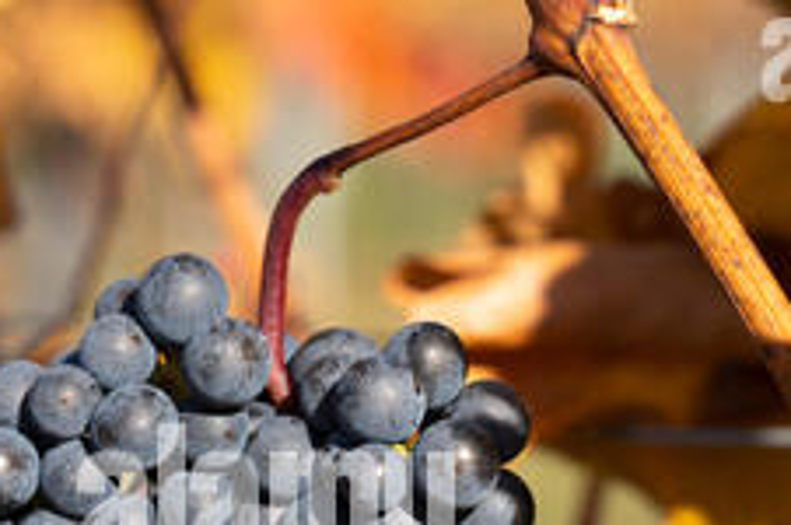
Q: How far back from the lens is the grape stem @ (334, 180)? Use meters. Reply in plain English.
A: In this image, the depth of the grape stem @ (334, 180) is roughly 0.432 meters.
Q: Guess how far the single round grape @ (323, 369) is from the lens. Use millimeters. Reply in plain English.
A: The single round grape @ (323, 369) is at a depth of 433 millimeters.
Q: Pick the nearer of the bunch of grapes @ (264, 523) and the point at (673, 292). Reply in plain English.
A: In the comparison between the bunch of grapes @ (264, 523) and the point at (673, 292), the closer to the camera is the bunch of grapes @ (264, 523).
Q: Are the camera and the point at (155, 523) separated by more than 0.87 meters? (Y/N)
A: N.
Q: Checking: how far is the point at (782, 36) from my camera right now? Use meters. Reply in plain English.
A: From the lens, the point at (782, 36) is about 0.576 meters away.
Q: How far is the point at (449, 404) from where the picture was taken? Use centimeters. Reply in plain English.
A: Along the camera's viewing axis, the point at (449, 404) is 44.5 centimeters out.
